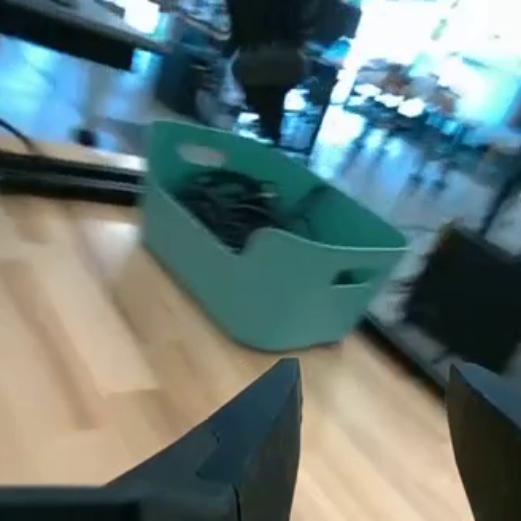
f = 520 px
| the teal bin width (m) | 0.26 |
